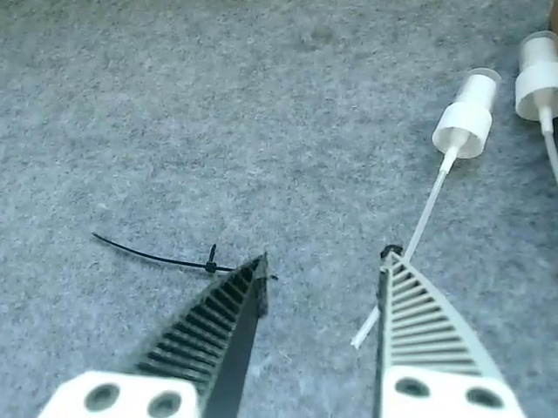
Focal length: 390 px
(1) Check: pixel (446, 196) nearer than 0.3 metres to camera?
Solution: Yes
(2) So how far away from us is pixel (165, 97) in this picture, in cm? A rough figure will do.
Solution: 26 centimetres
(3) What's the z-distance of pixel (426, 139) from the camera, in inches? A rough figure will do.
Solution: 8 inches
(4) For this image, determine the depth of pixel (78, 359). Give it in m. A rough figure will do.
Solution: 0.19 metres
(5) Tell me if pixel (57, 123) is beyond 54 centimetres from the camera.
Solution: No
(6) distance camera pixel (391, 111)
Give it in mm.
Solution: 213 millimetres
